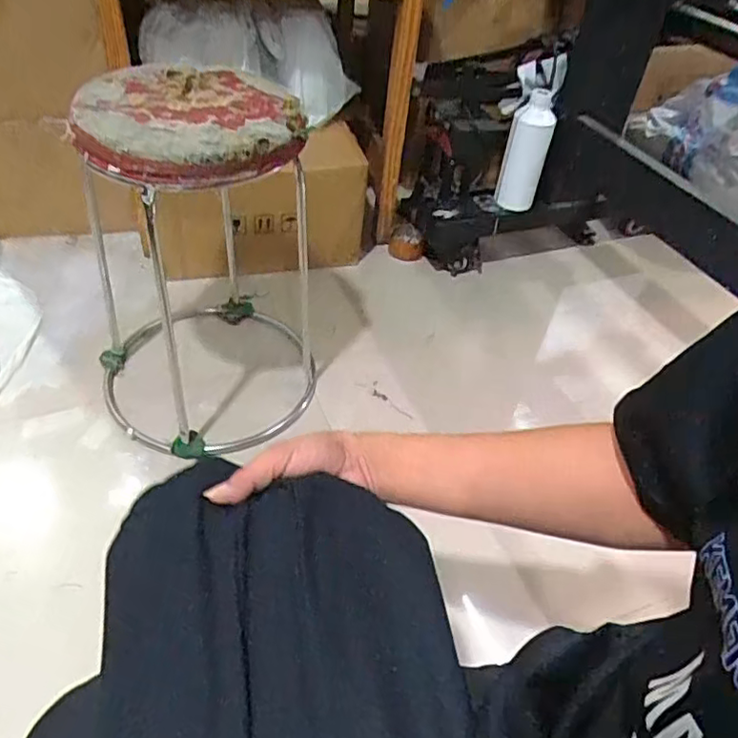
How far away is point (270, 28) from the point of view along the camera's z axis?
0.976m

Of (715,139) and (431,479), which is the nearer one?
(431,479)

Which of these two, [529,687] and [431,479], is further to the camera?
[431,479]

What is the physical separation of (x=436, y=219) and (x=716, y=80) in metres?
0.783

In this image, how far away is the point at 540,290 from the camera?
4.869ft

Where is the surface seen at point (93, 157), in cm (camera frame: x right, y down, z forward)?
(-29.4, -22.5, 66.1)

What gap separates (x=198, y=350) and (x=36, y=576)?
437mm

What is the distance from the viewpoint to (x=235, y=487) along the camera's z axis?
1.560ft

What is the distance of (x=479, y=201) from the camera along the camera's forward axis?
50.85 inches

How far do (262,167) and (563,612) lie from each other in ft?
2.186

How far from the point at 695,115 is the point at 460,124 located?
2.107 feet

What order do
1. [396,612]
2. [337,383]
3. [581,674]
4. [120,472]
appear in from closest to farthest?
[581,674] < [396,612] < [120,472] < [337,383]

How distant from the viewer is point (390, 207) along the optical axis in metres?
1.480

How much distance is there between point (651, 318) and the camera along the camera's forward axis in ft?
4.191

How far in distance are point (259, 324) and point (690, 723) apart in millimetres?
983

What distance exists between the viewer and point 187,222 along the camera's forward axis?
1.072m

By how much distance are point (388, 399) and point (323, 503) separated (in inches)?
23.21

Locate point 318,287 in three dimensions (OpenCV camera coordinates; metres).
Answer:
(-0.094, -0.154, 1.166)

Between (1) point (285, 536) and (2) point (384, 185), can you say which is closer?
(1) point (285, 536)

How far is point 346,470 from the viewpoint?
0.524m

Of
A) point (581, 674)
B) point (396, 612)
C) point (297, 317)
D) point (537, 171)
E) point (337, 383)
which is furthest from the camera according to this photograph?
point (537, 171)

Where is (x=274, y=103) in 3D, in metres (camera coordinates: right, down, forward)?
(-0.112, -0.314, 0.732)

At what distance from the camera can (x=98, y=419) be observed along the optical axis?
95.4cm
